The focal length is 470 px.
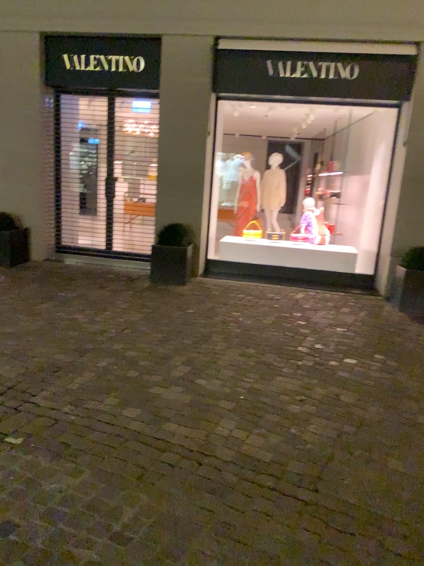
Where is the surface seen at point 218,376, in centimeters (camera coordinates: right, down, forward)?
(5, 72, 341)

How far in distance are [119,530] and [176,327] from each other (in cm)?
257

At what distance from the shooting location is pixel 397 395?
10.7 ft

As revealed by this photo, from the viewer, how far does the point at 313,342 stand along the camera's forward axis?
165 inches

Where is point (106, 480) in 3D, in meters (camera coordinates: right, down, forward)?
(-0.49, 0.94, 2.18)

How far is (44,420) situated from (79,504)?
804mm

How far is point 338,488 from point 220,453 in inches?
23.9

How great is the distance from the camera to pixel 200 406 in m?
2.96

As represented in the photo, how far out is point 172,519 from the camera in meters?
1.94

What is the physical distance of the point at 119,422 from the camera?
271 cm

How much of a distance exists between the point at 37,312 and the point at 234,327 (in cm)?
191

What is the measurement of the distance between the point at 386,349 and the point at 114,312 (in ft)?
8.48

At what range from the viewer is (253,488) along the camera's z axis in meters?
2.21

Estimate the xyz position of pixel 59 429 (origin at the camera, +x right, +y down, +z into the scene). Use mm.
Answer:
(-839, 841, 2600)

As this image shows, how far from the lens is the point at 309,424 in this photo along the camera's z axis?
2.83 m

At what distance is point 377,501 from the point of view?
2.17 m

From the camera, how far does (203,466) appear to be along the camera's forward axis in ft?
7.70

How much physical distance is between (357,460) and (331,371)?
1149 mm
